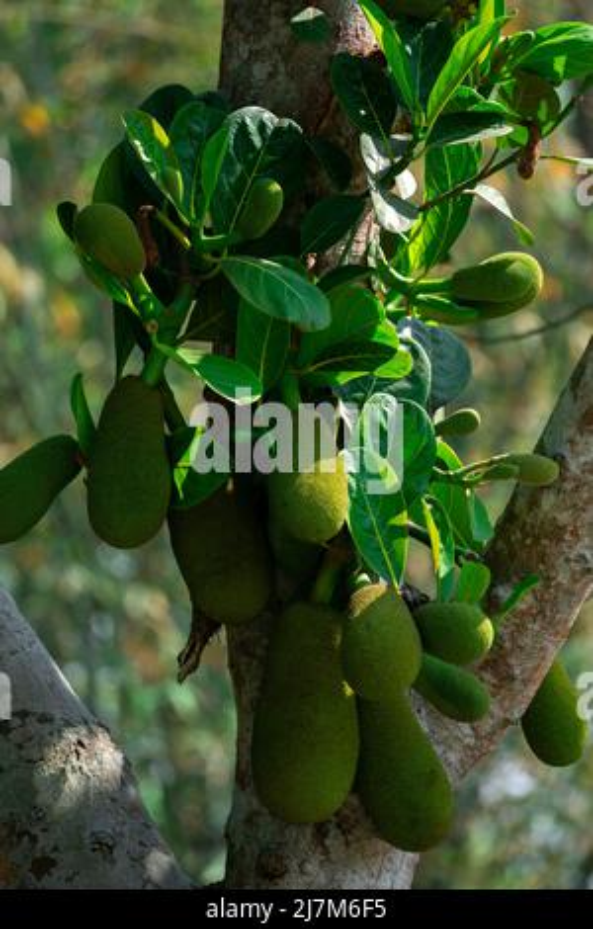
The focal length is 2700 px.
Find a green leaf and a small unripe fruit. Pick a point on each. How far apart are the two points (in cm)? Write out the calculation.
Green leaf: at (376, 520), depth ≈ 254.0 cm
Small unripe fruit: at (380, 643), depth ≈ 241.7 cm
Gap in the image plane ≈ 10.7 cm
Depth gap = 254.0 - 241.7 = 12.3 cm
Total distance = √(gap in the image plane² + depth gap²) = √(10.7² + 12.3²) = 16.3 cm
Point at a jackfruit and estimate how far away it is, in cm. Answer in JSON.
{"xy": [305, 718], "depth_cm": 252.8}
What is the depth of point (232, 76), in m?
2.85
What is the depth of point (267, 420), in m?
2.60
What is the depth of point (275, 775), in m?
2.53
